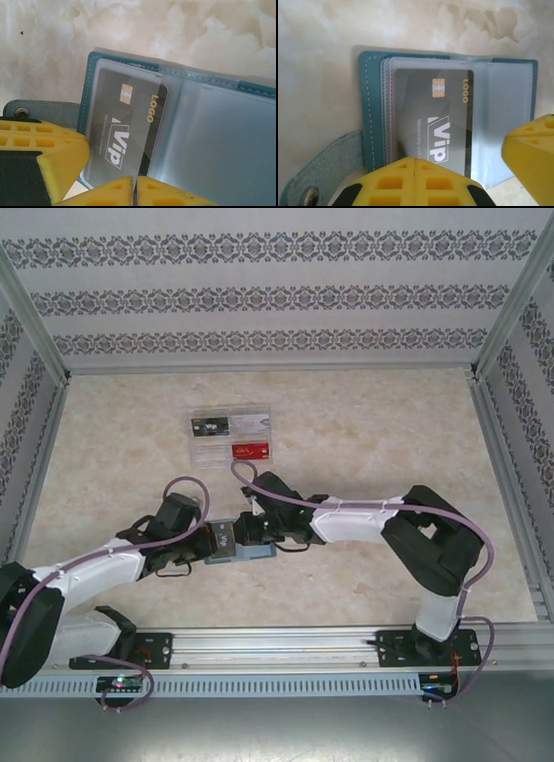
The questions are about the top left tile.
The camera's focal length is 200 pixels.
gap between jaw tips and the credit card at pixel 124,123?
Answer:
About 1.5 in.
